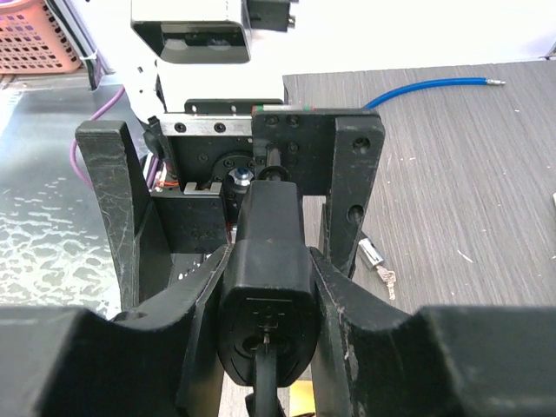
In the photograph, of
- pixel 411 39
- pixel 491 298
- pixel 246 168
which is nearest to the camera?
pixel 246 168

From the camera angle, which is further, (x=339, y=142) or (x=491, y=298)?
(x=491, y=298)

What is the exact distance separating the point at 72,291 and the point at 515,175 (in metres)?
0.715

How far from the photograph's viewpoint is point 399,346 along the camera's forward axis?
45 mm

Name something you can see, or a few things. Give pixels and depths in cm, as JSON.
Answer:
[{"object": "black padlock", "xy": [264, 287], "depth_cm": 7.9}]

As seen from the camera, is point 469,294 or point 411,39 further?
point 411,39

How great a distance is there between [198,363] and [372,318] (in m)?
0.042

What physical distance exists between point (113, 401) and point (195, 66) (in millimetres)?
143

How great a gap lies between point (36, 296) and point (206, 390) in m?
0.538

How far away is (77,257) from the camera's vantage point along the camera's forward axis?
0.534 metres

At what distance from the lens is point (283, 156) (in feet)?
0.561

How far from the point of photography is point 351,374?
62mm

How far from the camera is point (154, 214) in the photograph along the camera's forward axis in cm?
18.5

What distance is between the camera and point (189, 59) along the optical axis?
153mm

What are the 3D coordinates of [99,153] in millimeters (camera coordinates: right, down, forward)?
(-79, -27, 155)

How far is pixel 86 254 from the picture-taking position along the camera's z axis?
0.535 m

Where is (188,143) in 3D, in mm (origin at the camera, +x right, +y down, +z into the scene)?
(-47, -38, 188)

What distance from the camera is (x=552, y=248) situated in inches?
18.80
